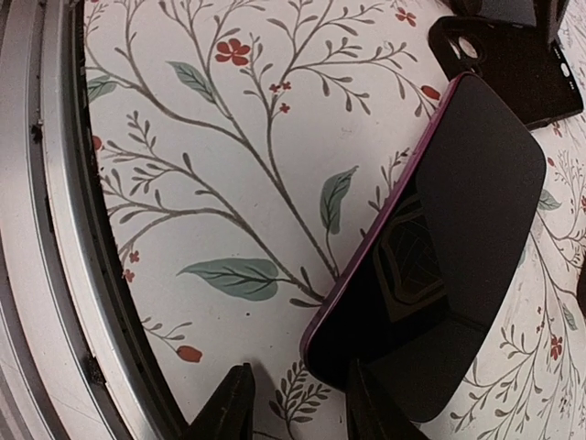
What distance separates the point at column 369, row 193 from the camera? Maybe 4.7 inches.
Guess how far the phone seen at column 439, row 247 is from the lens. The depth is 4.3 inches.
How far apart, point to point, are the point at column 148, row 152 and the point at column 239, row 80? roughly 1.8 inches
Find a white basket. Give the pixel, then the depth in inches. I don't see the white basket anywhere in the frame.
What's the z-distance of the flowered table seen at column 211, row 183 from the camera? Close to 4.3 inches.
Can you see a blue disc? no
